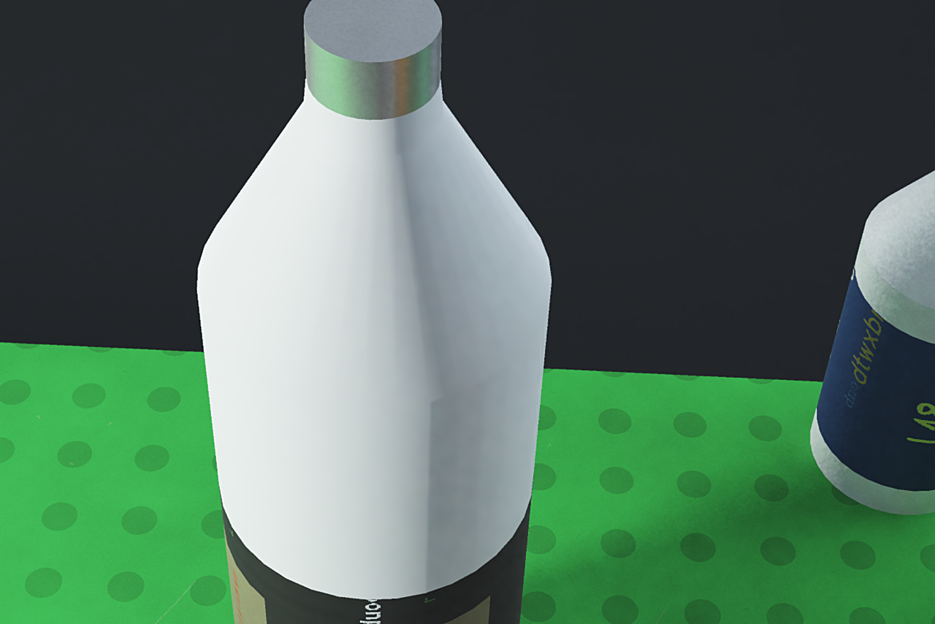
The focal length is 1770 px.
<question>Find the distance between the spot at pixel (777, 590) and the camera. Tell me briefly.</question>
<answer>About 66.2 cm from the camera.</answer>
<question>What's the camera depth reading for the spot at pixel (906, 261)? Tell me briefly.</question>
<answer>About 61.2 cm.</answer>
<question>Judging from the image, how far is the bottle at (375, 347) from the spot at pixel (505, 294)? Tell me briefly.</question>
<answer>Around 3.5 cm.</answer>
